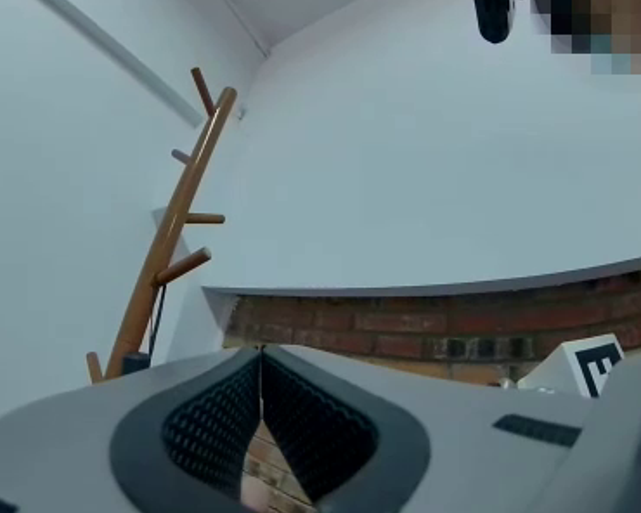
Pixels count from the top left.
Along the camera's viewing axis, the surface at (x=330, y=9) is 50 inches out.
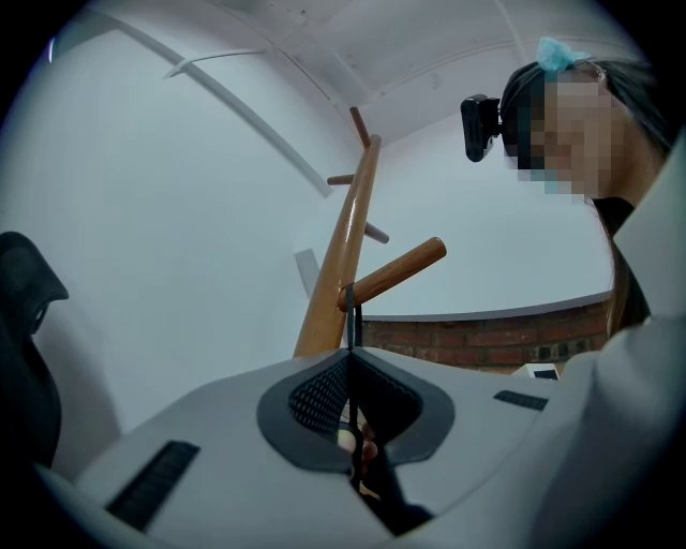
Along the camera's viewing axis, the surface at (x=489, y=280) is 15 inches out.
